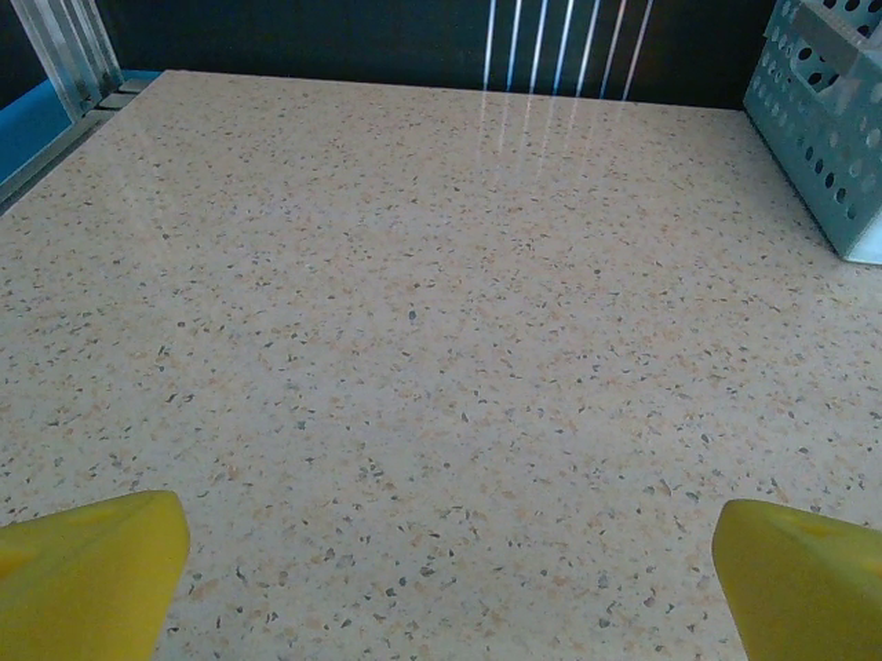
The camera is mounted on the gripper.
Is the light blue-grey perforated plastic basket @ (813, 102) at a distance of less than 20cm from the tips of the gripper fingers? Yes or no? -> no
